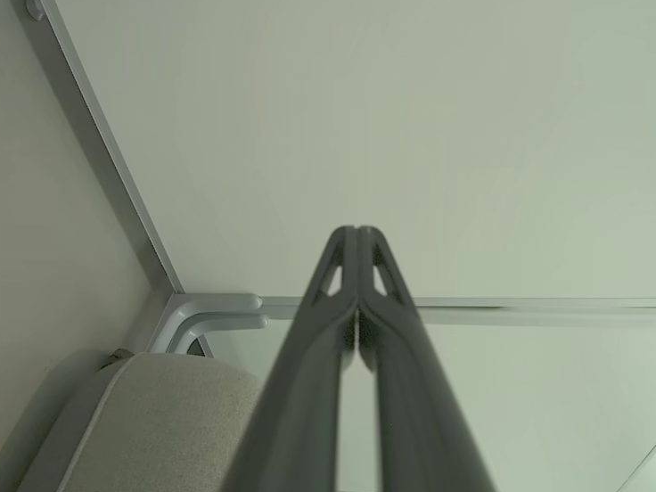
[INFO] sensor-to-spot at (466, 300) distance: 83.0 centimeters.
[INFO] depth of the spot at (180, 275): 86.3 centimeters.
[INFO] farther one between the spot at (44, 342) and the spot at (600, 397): The spot at (600, 397).
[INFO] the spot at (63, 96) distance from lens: 72.6 centimeters.
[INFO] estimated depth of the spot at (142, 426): 63.6 centimeters.
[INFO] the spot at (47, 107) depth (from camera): 69.3 centimeters.
